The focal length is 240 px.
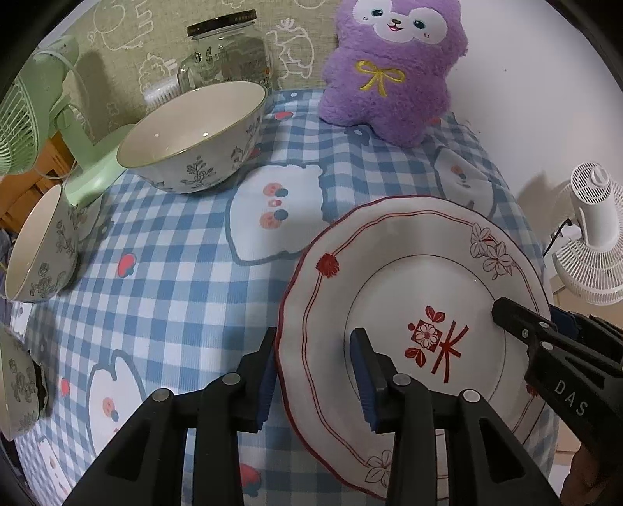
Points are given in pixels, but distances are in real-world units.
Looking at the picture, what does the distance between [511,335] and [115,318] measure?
288 mm

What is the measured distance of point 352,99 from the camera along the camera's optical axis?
18.3 cm

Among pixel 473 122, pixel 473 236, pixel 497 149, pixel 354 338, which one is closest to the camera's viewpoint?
pixel 354 338

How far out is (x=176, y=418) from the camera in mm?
61

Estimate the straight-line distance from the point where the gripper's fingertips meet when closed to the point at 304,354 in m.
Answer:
0.028

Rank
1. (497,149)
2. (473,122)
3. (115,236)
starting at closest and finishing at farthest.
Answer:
(115,236) < (473,122) < (497,149)

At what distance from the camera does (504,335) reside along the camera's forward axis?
11.9 cm

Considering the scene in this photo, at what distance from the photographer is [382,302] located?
13.6 cm

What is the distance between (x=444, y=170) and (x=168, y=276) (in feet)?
0.841

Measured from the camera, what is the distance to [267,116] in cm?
23.3

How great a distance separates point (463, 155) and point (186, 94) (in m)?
0.297

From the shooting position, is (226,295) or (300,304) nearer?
(300,304)

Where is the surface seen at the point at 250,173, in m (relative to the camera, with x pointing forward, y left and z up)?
(0.192, 0.056, 0.086)

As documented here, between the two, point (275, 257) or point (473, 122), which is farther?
point (473, 122)

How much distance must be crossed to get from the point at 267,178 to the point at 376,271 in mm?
120

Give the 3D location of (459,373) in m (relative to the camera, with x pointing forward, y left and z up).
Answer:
(0.117, -0.088, -0.062)

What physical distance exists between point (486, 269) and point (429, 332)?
2.47 inches

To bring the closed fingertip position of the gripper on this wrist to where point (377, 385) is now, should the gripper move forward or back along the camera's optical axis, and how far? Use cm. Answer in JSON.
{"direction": "back", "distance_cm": 5.5}

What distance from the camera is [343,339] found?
0.411 ft

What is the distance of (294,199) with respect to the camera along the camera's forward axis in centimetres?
17.7

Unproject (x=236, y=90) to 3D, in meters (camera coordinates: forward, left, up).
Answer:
(0.156, 0.068, 0.158)

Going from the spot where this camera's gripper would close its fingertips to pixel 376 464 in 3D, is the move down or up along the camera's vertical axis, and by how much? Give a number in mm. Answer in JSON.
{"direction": "down", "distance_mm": 51}

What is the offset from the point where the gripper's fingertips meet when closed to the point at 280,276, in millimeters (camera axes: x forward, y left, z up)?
(19, 21, 32)

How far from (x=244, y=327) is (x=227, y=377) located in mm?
61

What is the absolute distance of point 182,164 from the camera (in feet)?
0.390

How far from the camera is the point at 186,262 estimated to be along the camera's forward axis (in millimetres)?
156

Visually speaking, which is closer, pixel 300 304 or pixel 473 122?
pixel 300 304
